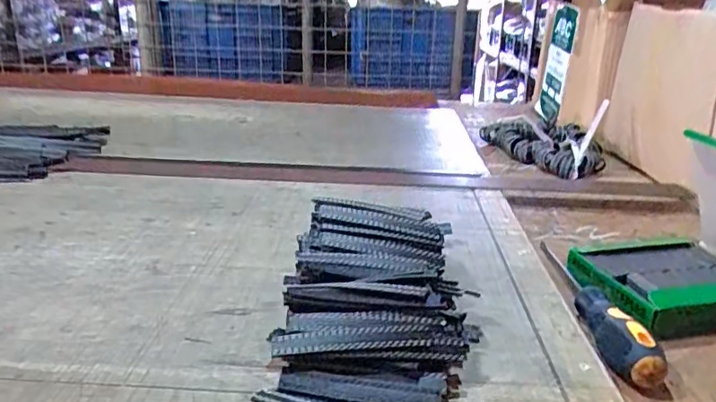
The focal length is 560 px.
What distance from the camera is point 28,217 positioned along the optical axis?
22.27 inches

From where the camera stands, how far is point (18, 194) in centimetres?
62.0

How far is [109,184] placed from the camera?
0.67 m

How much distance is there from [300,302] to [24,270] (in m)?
0.27

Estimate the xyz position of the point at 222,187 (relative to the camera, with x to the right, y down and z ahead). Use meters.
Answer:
(-0.162, -0.017, 0.677)

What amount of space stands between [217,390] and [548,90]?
1.01 m

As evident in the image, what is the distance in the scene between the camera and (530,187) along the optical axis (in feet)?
2.35

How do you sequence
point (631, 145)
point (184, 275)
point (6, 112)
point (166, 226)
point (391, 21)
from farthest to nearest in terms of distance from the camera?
point (391, 21), point (6, 112), point (631, 145), point (166, 226), point (184, 275)

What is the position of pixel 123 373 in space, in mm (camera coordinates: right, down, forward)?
(-143, 105, 343)

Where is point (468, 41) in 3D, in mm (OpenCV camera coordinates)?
(451, -648, 2294)

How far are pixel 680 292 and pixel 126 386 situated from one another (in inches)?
15.77

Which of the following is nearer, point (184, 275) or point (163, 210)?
point (184, 275)

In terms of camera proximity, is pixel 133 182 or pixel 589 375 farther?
pixel 133 182

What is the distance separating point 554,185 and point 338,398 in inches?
19.80

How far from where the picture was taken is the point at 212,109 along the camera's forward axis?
1.17 m

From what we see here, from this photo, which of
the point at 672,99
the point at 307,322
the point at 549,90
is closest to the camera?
the point at 307,322

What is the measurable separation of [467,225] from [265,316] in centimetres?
24.6

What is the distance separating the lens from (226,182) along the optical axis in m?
0.69

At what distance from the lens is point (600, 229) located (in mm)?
633

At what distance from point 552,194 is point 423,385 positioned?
46.0 cm

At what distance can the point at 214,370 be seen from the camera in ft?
1.14

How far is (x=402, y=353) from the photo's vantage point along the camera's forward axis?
32.7 centimetres

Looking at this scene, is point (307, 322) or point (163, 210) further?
point (163, 210)
